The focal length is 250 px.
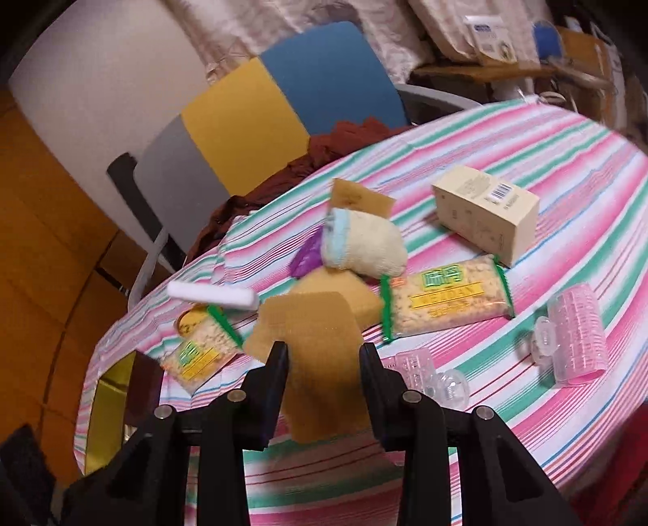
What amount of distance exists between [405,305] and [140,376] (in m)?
0.356

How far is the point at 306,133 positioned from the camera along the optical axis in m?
0.770

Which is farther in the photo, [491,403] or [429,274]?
[429,274]

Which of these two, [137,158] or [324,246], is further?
[137,158]

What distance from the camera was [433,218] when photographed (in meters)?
0.251

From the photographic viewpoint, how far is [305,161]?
710 mm

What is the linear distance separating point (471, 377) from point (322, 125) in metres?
0.880

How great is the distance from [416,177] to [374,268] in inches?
7.27

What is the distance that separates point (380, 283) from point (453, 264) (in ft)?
0.213

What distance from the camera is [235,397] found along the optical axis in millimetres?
72

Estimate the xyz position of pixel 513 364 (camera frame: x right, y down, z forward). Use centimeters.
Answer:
(13.6, 5.9, 13.1)

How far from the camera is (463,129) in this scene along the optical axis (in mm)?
312

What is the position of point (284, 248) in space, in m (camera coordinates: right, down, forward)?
(-0.052, -0.047, 0.337)

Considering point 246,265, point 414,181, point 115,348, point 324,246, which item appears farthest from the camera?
point 115,348

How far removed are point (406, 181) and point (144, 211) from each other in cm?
123.0

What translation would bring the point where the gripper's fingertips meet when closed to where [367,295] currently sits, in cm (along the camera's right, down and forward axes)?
(3.5, -2.6, 6.6)

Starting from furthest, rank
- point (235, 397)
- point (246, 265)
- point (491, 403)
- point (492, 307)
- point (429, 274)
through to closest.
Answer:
1. point (246, 265)
2. point (429, 274)
3. point (492, 307)
4. point (491, 403)
5. point (235, 397)

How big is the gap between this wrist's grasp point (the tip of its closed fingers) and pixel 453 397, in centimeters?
9.1

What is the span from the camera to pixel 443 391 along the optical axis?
0.443ft

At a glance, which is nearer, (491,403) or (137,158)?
(491,403)

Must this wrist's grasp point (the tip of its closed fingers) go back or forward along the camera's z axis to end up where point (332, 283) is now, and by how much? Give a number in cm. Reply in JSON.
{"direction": "forward", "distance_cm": 8.1}

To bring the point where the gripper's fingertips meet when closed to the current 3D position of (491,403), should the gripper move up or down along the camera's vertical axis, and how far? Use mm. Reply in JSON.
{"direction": "down", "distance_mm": 46}

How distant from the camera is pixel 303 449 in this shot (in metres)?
0.164

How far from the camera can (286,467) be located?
0.158 meters

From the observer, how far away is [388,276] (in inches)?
8.23

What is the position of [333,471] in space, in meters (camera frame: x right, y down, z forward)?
(0.008, 0.138, 0.143)

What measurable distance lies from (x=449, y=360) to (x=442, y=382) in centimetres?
2.7
